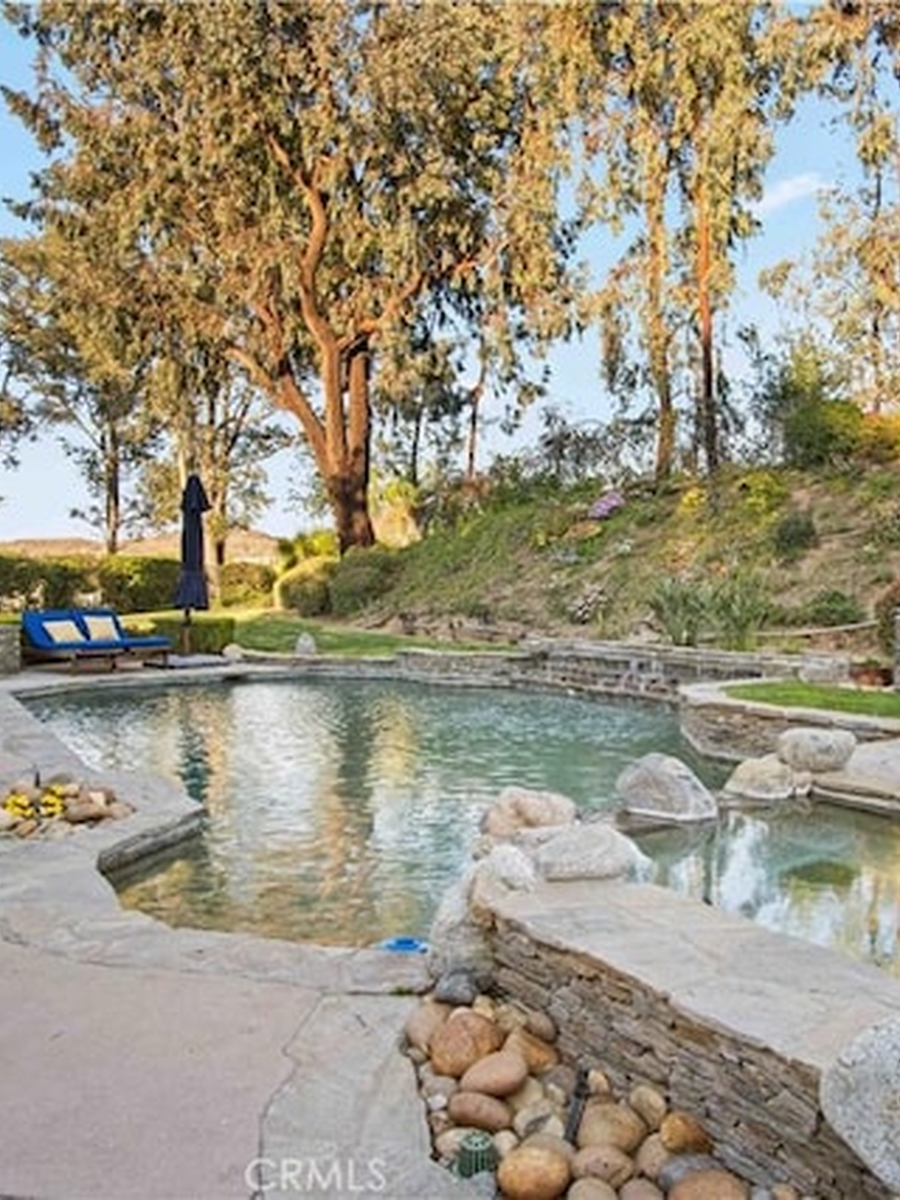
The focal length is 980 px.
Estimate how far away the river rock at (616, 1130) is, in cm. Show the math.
Edges: (577, 1131), (647, 1131)
Physical size ≈ 17.8 cm
Apparent size = 647 - 577 = 70 px
Distance from the camera = focal length × physical size / apparent size = 980 × 17.8 / 70 = 249.2 cm
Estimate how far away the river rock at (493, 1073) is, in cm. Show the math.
Edges: (461, 1089), (528, 1065)
Physical size ≈ 18.9 cm
Apparent size = √((528 - 461)² + (1089 - 1065)²) = 71 px
Distance from the camera = focal length × physical size / apparent size = 980 × 18.9 / 71 = 260.9 cm
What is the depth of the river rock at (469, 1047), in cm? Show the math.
Edges: (430, 1066), (494, 1019)
Physical size ≈ 22.1 cm
Apparent size = √((494 - 430)² + (1066 - 1019)²) = 79 px
Distance from the camera = focal length × physical size / apparent size = 980 × 22.1 / 79 = 274.2 cm
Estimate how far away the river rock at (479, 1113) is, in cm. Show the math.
Edges: (447, 1104), (512, 1117)
Physical size ≈ 16.8 cm
Apparent size = √((512 - 447)² + (1117 - 1104)²) = 66 px
Distance from the camera = focal length × physical size / apparent size = 980 × 16.8 / 66 = 249.5 cm
